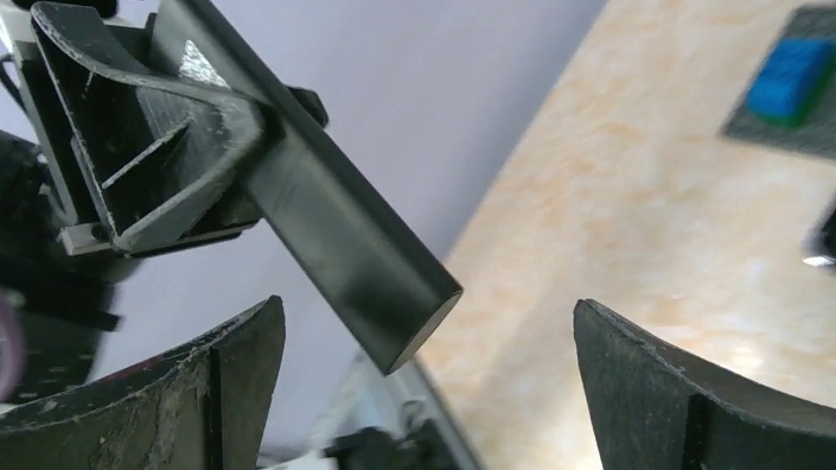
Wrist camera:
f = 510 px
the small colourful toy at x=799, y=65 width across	4.8 centimetres
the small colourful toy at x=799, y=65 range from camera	38.2 centimetres
